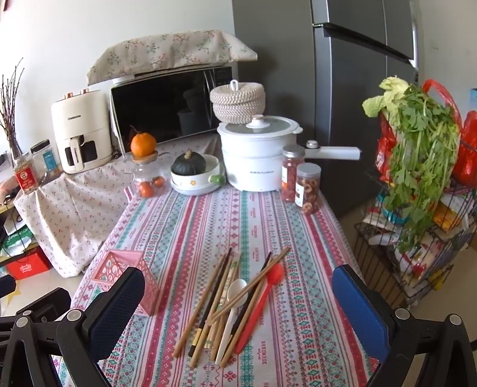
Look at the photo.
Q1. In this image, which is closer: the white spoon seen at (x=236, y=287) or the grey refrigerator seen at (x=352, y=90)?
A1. The white spoon.

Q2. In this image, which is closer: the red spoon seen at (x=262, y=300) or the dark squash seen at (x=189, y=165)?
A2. The red spoon.

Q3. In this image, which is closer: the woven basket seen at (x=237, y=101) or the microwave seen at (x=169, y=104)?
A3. The woven basket.

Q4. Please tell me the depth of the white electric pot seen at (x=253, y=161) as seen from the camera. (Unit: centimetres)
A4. 58.5 centimetres.

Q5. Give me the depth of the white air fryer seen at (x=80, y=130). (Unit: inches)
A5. 24.4 inches.

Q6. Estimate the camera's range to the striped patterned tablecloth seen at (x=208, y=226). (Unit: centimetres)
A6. 54.5 centimetres.

